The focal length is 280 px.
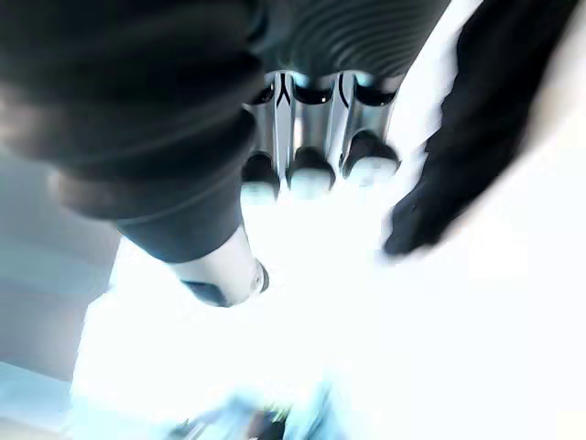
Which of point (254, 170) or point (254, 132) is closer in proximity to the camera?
point (254, 132)

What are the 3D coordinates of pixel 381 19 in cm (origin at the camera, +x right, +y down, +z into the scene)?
(2.2, -4.8, 6.3)

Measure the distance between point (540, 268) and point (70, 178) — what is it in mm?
297

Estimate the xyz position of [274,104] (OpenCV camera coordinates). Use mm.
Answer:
(-5, -50, 110)

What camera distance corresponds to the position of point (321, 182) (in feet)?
0.384

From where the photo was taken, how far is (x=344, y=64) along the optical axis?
0.074 metres

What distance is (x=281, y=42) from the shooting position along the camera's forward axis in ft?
0.211

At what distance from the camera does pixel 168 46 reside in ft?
0.155

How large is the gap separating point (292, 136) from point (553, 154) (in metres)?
0.251

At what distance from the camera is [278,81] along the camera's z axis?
0.104 meters

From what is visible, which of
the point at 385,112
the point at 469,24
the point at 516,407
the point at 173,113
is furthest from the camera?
the point at 469,24

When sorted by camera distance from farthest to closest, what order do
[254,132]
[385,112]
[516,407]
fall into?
[516,407] → [385,112] → [254,132]

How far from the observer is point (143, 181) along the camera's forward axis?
2.47 inches

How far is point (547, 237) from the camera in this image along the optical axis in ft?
0.714

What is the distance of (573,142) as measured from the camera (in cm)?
21.8

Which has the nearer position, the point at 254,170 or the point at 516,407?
the point at 254,170

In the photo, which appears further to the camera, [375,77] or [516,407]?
[516,407]

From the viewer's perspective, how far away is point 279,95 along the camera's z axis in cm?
10.9

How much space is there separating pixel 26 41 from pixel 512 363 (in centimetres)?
31.3

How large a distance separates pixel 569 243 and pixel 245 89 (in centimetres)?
26.4

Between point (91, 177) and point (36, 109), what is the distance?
1.6 centimetres

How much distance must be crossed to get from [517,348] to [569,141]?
174 millimetres

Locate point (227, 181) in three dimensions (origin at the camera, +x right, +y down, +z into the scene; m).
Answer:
(-0.016, -0.013, 0.074)
